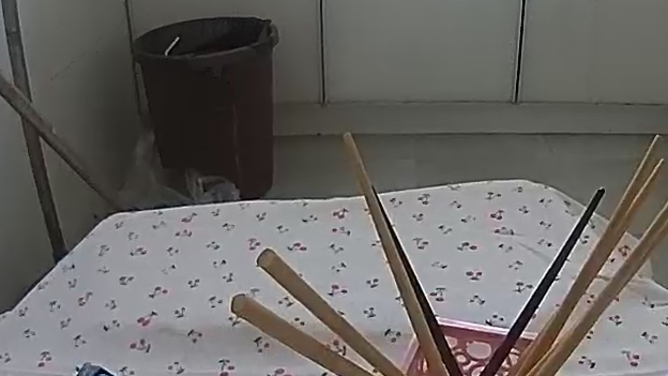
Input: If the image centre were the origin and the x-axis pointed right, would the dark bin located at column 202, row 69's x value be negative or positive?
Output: negative
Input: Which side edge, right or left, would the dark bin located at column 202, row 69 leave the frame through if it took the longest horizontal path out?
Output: right
